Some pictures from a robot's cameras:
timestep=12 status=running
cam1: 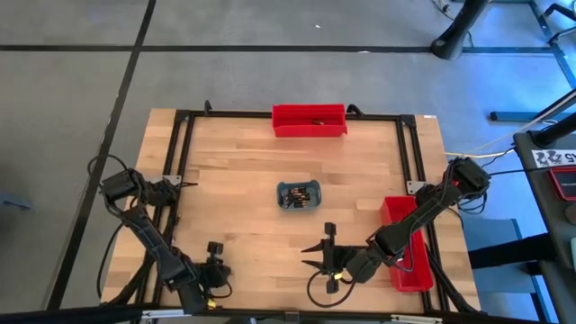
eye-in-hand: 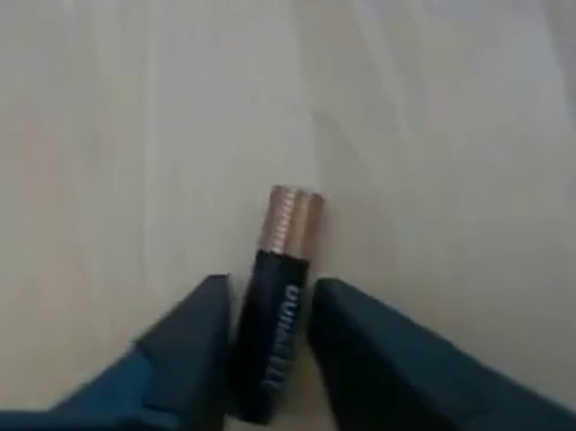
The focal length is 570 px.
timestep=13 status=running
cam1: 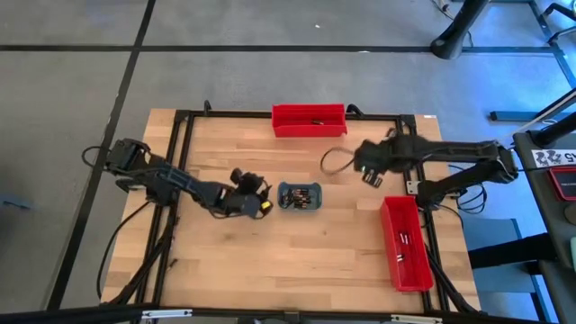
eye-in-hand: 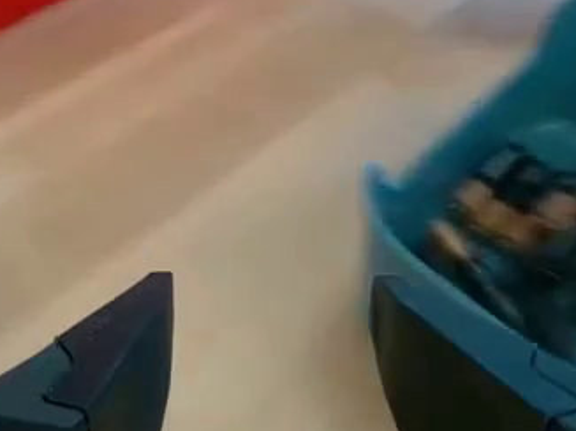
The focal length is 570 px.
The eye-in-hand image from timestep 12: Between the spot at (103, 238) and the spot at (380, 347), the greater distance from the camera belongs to the spot at (103, 238).
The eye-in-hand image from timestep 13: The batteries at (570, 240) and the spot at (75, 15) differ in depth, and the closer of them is the batteries at (570, 240).
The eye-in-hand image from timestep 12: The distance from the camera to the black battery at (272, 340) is 3.5 inches.
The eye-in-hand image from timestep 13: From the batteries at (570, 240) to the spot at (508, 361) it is 5.6 inches.
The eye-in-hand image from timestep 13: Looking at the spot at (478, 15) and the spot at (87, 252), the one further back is the spot at (478, 15).
